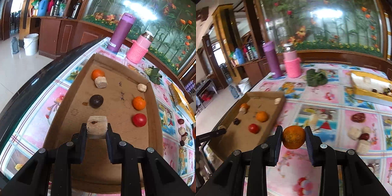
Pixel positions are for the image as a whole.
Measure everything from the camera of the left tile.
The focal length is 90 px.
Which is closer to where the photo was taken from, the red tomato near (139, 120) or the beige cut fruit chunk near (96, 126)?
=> the beige cut fruit chunk
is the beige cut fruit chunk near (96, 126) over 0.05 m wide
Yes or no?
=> no
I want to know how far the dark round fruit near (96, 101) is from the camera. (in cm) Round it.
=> 17 cm
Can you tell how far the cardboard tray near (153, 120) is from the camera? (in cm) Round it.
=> 20 cm
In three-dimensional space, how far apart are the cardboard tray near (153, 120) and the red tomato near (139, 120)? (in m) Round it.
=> 0.06 m
